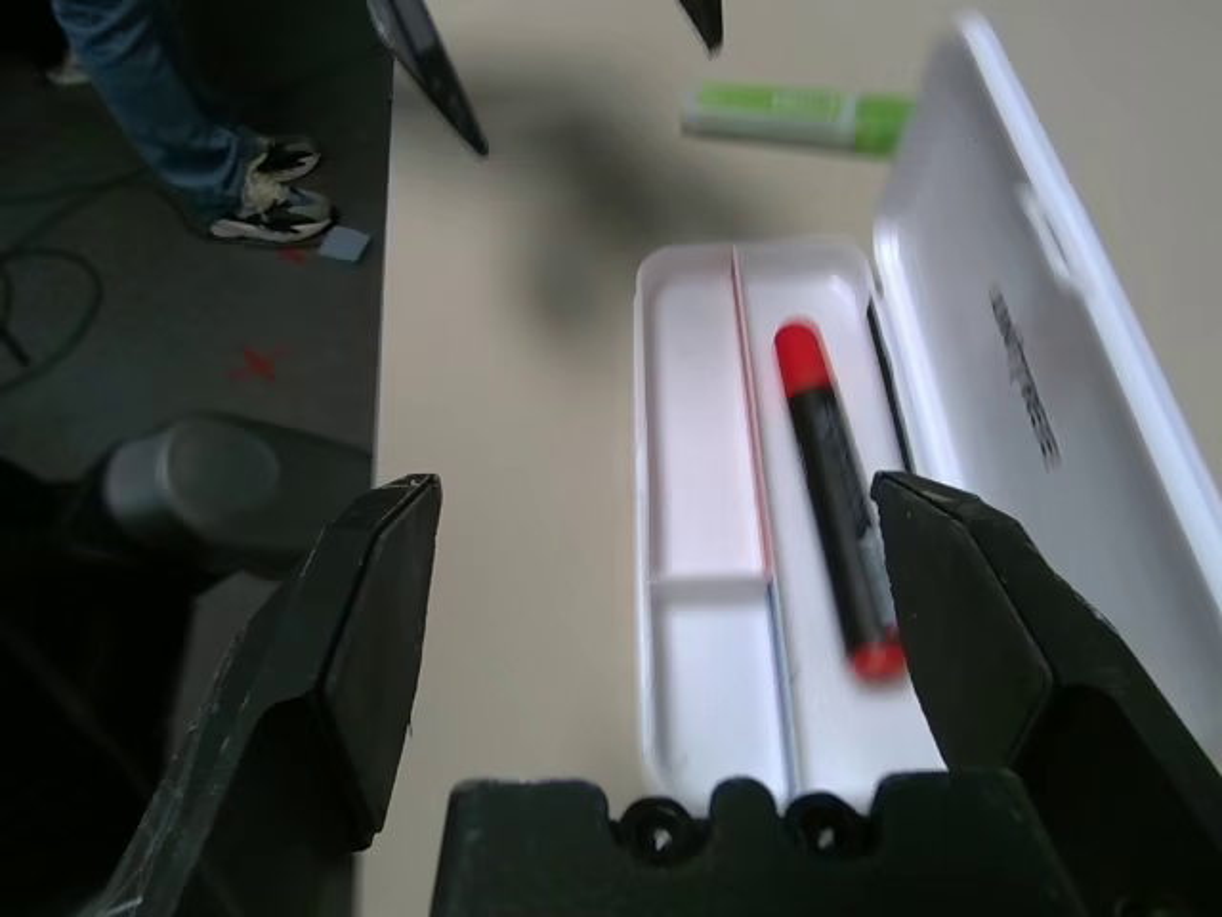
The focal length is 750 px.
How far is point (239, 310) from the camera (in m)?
1.329
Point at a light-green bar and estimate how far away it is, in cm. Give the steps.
Location: (799, 113)
Opposite edges: (795, 146), (799, 88)
Size in pixels = √((799 - 795)² + (146 - 88)²) = 58 px
True size ≈ 2.7 cm
Distance = focal length × true size / size in pixels = 750 × 2.7 / 58 = 34.9 cm
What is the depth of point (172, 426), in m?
0.407
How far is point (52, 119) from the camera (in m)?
1.726
